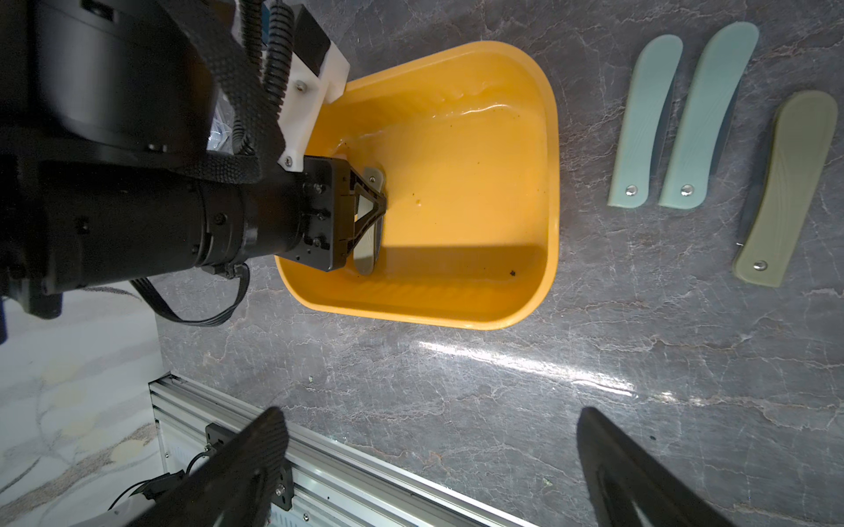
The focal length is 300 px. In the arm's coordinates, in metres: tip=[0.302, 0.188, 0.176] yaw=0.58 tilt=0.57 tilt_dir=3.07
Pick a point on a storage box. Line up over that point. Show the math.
Storage box: pixel (502, 314)
Spot straight below the gripper: (504, 322)
Offset right in the image ≈ -0.003 m
Offset up in the image ≈ 0.002 m
Image right, in the arm's axes = (cos(yaw), sin(yaw)) = (cos(0.58), sin(0.58)) = (0.836, 0.548)
Image up, in the arm's axes = (-sin(yaw), cos(yaw)) = (-0.548, 0.836)
Move = offset right × image right + offset up × image up = -0.003 × (0.836, 0.548) + 0.002 × (-0.548, 0.836) = (-0.004, 0.000) m
Target = tip + move = (0.302, 0.188) + (-0.004, 0.000) = (0.298, 0.188) m
Distance to move = √((-0.004)² + 0.000²) = 0.004 m
Already lined up (within 0.02 m)? 0.004 < 0.02, so yes
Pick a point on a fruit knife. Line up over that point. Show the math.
Fruit knife: pixel (365, 263)
Spot straight below the gripper: (504, 322)
Offset right in the image ≈ -0.154 m
Offset up in the image ≈ 0.016 m
Image right, in the arm's axes = (cos(yaw), sin(yaw)) = (cos(0.58), sin(0.58)) = (0.836, 0.548)
Image up, in the arm's axes = (-sin(yaw), cos(yaw)) = (-0.548, 0.836)
Move = offset right × image right + offset up × image up = -0.154 × (0.836, 0.548) + 0.016 × (-0.548, 0.836) = (-0.138, -0.071) m
Target = tip + move = (0.302, 0.188) + (-0.138, -0.071) = (0.164, 0.117) m
Distance to move = √((-0.138)² + (-0.071)²) = 0.155 m
Already lined up (within 0.02 m)? 0.155 ≥ 0.02, so no
